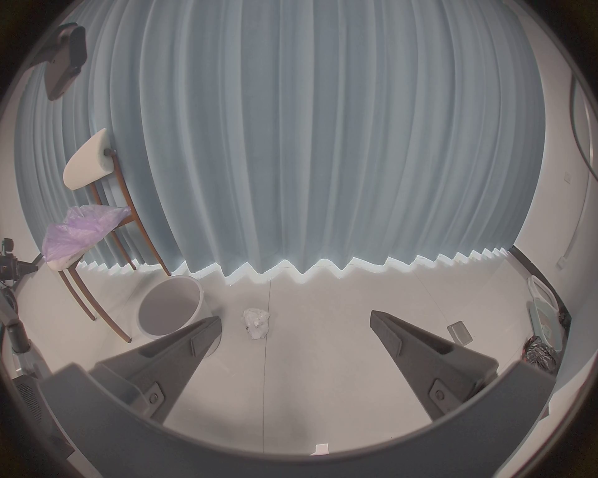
In this picture, how far from the camera is pixel (179,127)?
44cm

How much distance separates the camera from pixel (172,281)?
46cm

At what distance from the camera does pixel (244,241) appear?
73cm

